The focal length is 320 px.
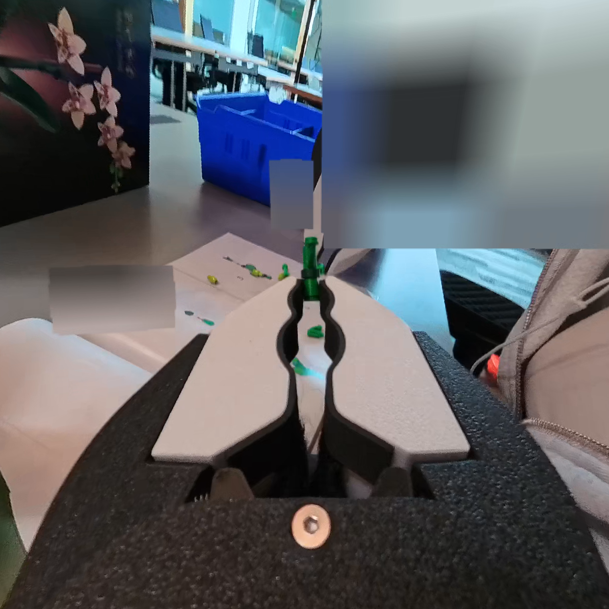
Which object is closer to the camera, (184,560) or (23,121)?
(184,560)

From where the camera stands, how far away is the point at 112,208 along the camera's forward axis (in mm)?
331

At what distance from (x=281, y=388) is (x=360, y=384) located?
1.9 cm

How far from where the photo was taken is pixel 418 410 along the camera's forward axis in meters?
0.072

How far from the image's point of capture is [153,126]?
0.614m

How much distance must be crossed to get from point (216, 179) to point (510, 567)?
0.478m

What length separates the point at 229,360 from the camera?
0.285 feet

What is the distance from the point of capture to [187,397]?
77 mm

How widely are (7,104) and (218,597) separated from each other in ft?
1.059

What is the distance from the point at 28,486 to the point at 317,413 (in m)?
0.134

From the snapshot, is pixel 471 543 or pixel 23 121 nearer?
pixel 471 543

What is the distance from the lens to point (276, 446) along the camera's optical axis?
71 mm

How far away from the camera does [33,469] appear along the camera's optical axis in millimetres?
136

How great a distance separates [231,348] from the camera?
0.298 ft

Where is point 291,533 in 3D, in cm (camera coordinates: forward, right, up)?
(4.9, -0.2, -3.5)

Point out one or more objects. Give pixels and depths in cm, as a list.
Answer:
- blue plastic bin [256,142]: 39.4 cm
- open instruction booklet [10,396]: 15.2 cm

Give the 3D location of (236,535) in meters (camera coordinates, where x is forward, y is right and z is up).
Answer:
(0.049, -0.010, -0.035)
